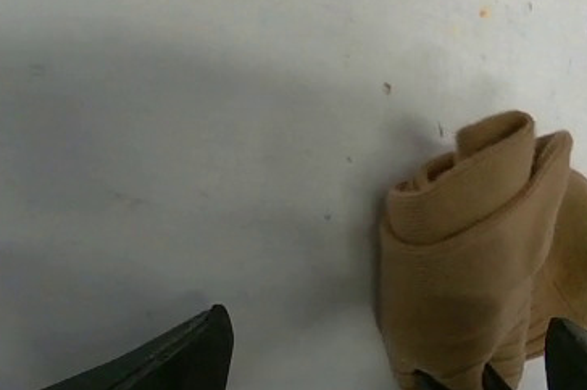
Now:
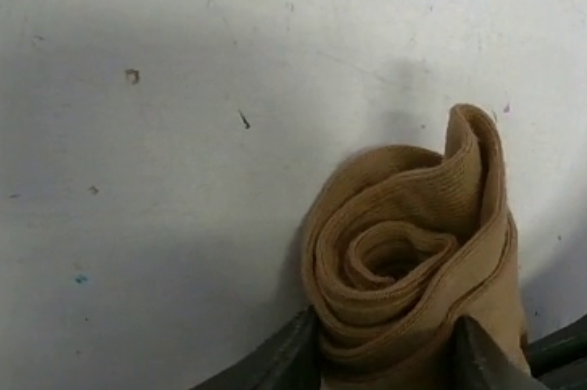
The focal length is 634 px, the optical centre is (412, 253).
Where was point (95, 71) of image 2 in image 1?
[368, 82]
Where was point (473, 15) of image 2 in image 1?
out of view
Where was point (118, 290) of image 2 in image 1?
[345, 232]
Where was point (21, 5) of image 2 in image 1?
[342, 35]
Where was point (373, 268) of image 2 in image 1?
moved
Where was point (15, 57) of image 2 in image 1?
[331, 66]
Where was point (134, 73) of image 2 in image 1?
[388, 87]
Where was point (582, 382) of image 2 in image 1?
moved
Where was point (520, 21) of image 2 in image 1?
out of view
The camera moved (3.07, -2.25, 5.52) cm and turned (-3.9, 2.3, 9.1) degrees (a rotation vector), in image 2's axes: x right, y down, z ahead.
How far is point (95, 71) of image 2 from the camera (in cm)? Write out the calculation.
In image 1: (368, 82)
Lens distortion: small
Without the rotation = (368, 82) rotated by (3.9, -2.3, -9.1) degrees = (311, 46)
Shift in x = 311 - 95 = 216 px
Pixels from centre = 311 - 412 = -101 px
Depth = (focal length × move right - pixels from centre × move ahead) / shift = (634 × 3.07 - (-101) × 5.52) / 216 = (1946.38 - (-557.52)) / 216 = 2503.9 / 216 = 11.6 cm
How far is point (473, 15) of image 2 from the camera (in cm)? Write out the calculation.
In image 1: out of view, so can't triangulate
Depth ≈ 18.6 cm
